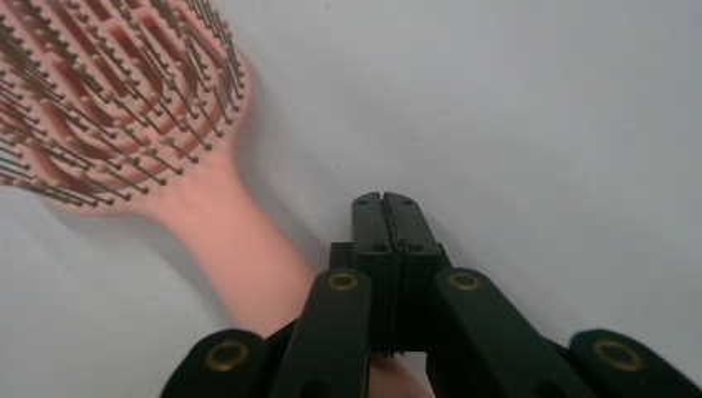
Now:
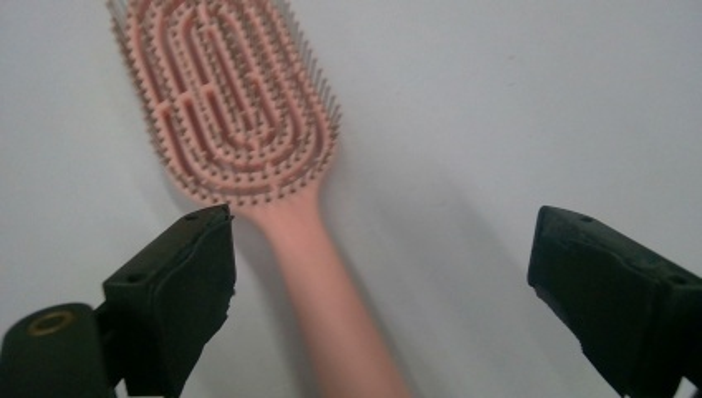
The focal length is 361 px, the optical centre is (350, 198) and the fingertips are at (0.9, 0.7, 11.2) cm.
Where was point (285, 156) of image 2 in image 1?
[178, 118]
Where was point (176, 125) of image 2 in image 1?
[24, 117]
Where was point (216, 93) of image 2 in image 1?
[64, 60]
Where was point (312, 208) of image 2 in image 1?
[225, 174]
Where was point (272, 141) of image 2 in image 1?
[156, 104]
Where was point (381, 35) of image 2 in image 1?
out of view
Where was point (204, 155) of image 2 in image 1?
[70, 145]
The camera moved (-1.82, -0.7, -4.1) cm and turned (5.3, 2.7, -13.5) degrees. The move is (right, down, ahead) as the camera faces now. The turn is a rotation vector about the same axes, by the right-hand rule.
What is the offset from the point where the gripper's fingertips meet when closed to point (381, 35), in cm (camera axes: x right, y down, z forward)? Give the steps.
In image 1: out of view, so can't triangulate
Estimated depth ≈ 19.1 cm
Right of the camera = (x - centre x) × depth / focal length = (381 - 350) × 19.1 / 361 = 1.6 cm
Down from the camera = (y - centre y) × depth / focal length = (35 - 198) × 19.1 / 361 = -8.6 cm
Offset = (right, down, depth) - fingertips = (1.6, -8.6, 19.1) - (0.9, 0.7, 11.2) = (0.7, -9.3, 7.9) cm
Between the fingers? no
